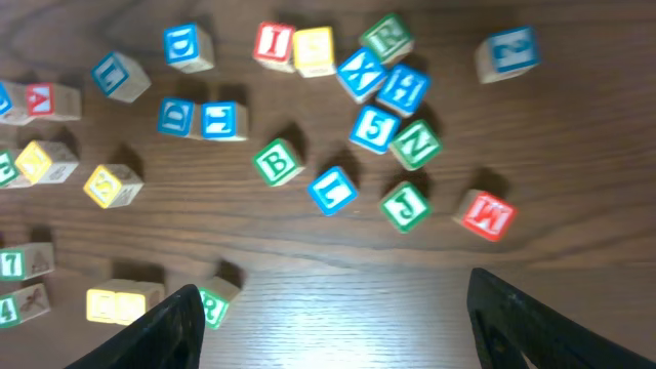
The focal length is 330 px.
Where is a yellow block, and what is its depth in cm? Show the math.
Location: (313, 40)
Endpoints: (294, 49), (332, 45)
Span in pixels = sqrt((332 - 294)^2 + (49 - 45)^2) = 38 px
True span ≈ 3.2 cm
Distance from the camera = focal length * true span / span in pixels = 330 * 3.2 / 38 = 27.8 cm
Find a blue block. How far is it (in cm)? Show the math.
Location: (333, 193)
Endpoints: (316, 203), (347, 179)
Span in pixels = sqrt((347 - 316)^2 + (203 - 179)^2) = 39 px
True span ≈ 3.2 cm
Distance from the camera = focal length * true span / span in pixels = 330 * 3.2 / 39 = 27.1 cm
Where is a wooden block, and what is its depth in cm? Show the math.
Location: (115, 183)
Endpoints: (99, 205), (127, 166)
Span in pixels = sqrt((127 - 99)^2 + (205 - 166)^2) = 48 px
True span ≈ 4.4 cm
Distance from the camera = focal length * true span / span in pixels = 330 * 4.4 / 48 = 30.3 cm
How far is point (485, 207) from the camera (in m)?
0.252
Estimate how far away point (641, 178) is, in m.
0.263
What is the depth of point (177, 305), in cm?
8.1
